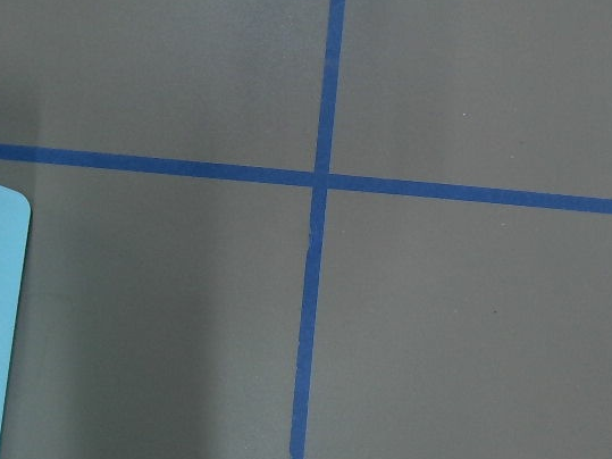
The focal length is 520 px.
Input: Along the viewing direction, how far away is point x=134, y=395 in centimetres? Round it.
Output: 35 cm.
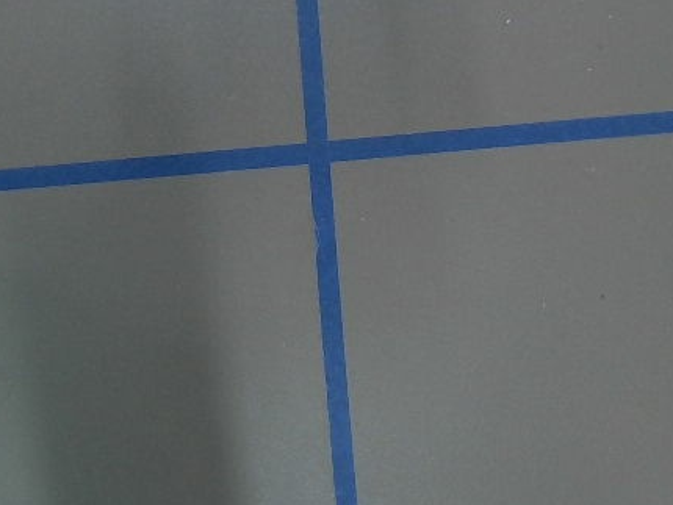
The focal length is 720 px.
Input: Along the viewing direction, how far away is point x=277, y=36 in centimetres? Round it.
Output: 35 cm.
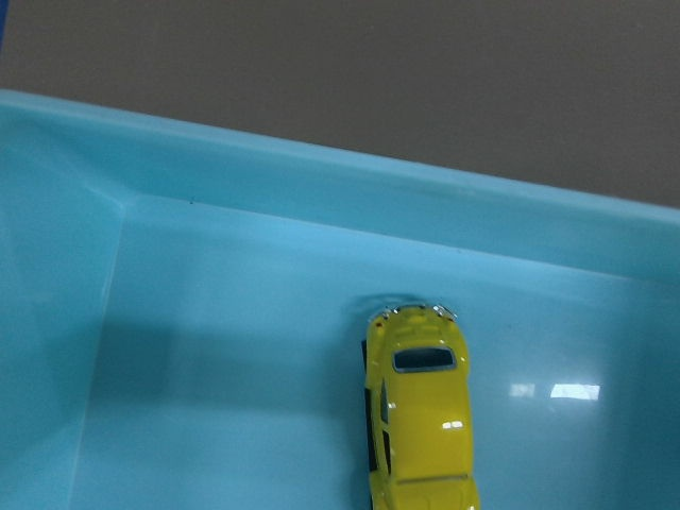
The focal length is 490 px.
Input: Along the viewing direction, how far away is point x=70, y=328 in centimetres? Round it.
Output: 23 cm.
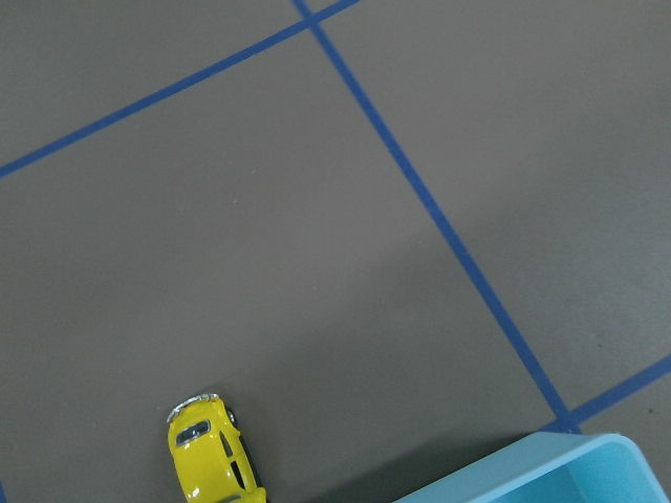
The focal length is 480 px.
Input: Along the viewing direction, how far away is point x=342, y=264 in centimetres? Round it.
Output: 38 cm.
